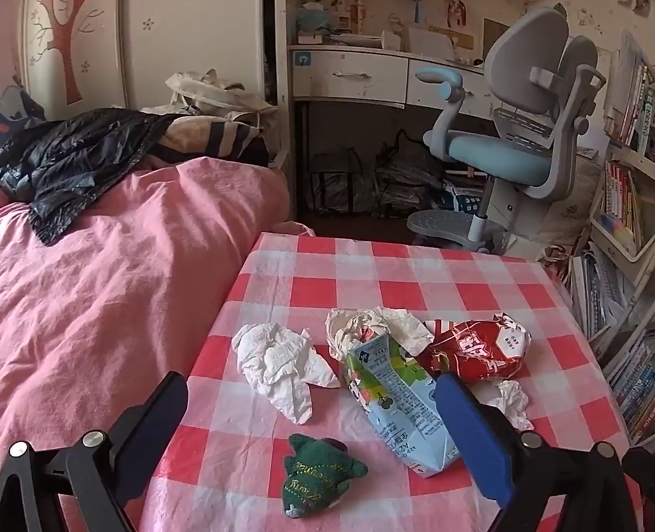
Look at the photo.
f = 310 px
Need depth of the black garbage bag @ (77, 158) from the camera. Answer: 50.0 centimeters.
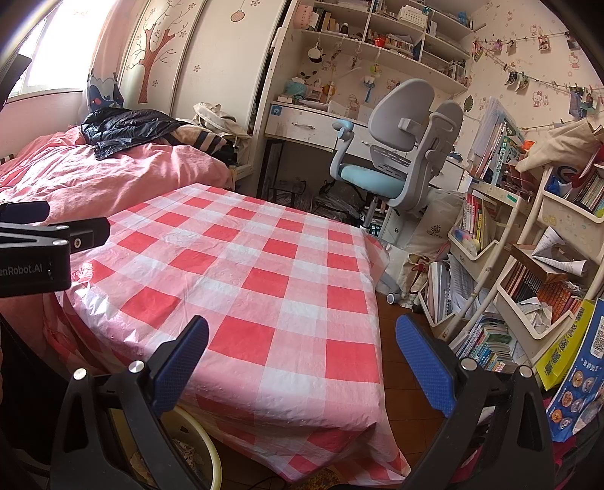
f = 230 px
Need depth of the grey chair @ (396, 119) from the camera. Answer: 68.0 centimeters.
